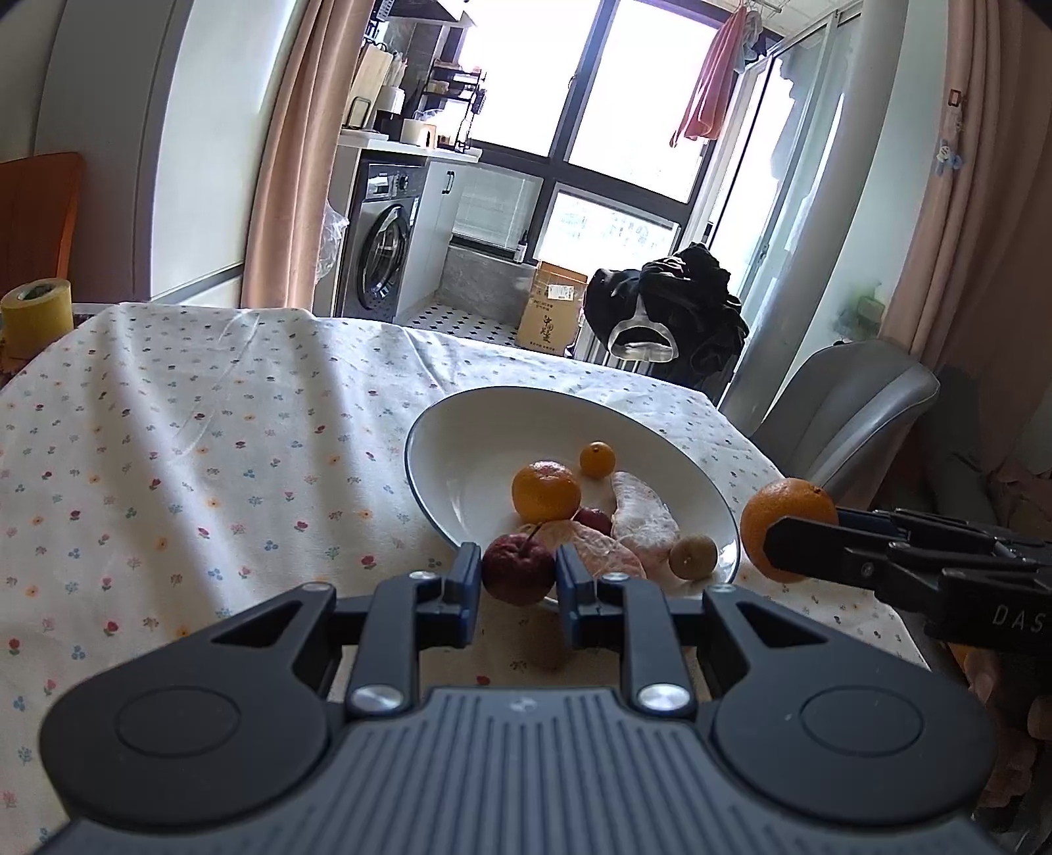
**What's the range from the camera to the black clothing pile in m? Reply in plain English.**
By my estimate, the black clothing pile is 1.156 metres from the camera.

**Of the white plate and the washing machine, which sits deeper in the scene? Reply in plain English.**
Comparing the washing machine and the white plate, the more distant object is the washing machine.

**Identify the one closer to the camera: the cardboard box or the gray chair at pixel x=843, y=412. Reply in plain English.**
From the camera's viewpoint, the closer of the cardboard box and the gray chair at pixel x=843, y=412 is the gray chair.

